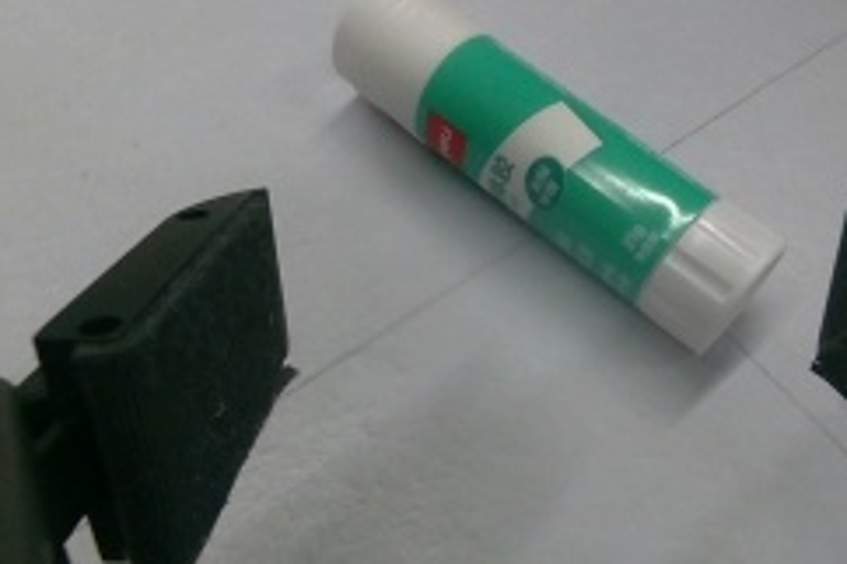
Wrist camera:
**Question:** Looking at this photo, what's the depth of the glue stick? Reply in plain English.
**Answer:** 13.1 centimeters, roughly.

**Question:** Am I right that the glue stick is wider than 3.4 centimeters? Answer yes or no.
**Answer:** No

